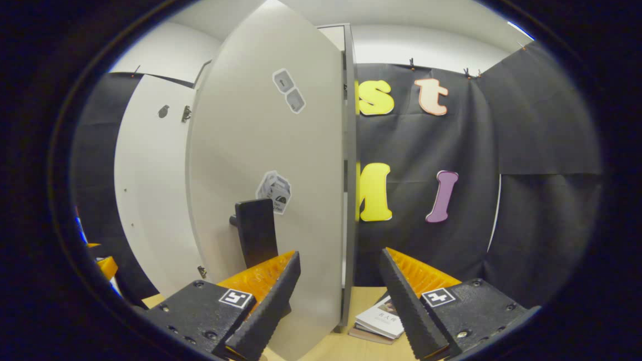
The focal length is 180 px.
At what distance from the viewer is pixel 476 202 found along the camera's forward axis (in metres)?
0.663

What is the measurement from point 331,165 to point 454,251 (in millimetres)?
943

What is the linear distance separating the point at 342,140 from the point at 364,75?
0.808 m

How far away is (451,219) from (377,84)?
922 mm

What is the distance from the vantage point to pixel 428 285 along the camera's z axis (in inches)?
2.86

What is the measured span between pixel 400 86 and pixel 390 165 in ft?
1.714

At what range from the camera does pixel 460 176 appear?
27.73 inches

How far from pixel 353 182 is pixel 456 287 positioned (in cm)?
27.8

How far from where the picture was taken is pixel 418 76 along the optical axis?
748 mm

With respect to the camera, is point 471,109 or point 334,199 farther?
point 471,109

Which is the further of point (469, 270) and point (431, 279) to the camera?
point (469, 270)

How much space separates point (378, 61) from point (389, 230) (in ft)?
3.643

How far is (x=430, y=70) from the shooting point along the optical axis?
2.357ft

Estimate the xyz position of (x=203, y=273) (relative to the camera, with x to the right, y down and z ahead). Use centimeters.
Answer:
(-41.9, 36.0, 43.4)

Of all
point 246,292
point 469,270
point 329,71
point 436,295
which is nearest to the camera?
point 436,295

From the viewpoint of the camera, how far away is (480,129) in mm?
641

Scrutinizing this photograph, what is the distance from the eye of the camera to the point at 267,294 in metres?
0.079

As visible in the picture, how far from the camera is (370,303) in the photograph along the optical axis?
0.581m

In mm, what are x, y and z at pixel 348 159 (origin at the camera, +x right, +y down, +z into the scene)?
(50, -44, 325)

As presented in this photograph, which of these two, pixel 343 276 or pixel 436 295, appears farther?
pixel 343 276

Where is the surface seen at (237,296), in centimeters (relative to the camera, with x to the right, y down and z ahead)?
(-4.5, 6.6, 6.5)

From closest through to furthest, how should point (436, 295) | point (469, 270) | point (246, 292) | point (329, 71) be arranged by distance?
point (436, 295)
point (246, 292)
point (329, 71)
point (469, 270)

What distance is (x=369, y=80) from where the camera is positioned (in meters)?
0.818
